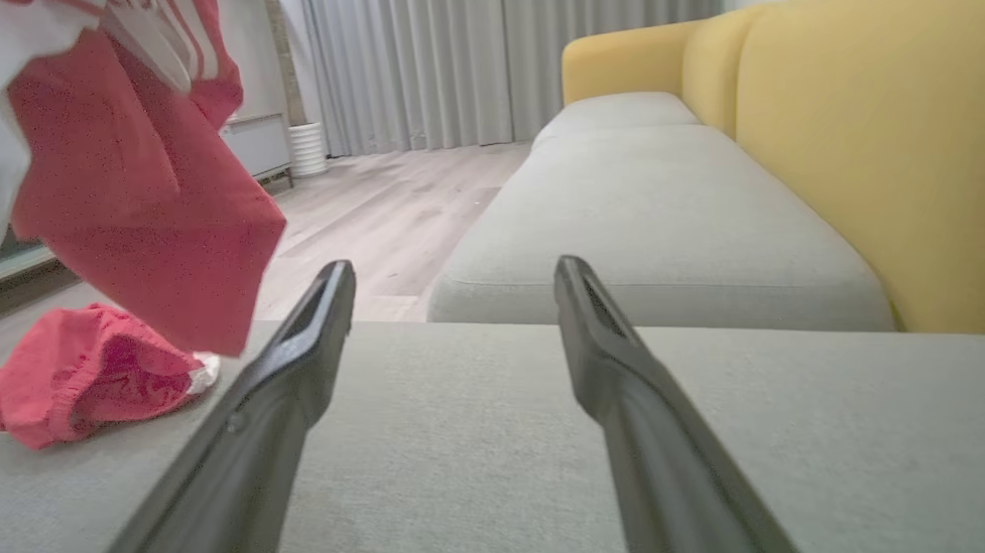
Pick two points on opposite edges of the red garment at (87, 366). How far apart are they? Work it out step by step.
True size ≈ 9.4 cm
Edges: (70, 309), (105, 422)
Size in the image = sqrt((105 - 70)^2 + (422 - 309)^2) = 118 px
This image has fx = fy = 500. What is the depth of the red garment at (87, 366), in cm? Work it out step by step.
Distance = focal length * true size / size in the image = 500 * 9.4 / 118 = 39.8 cm
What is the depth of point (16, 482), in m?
0.345
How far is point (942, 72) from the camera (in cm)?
49.4
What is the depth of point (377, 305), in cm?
142.4
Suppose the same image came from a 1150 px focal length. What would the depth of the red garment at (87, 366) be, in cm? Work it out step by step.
Distance = focal length * true size / size in the image = 1150 * 9.4 / 118 = 91.6 cm
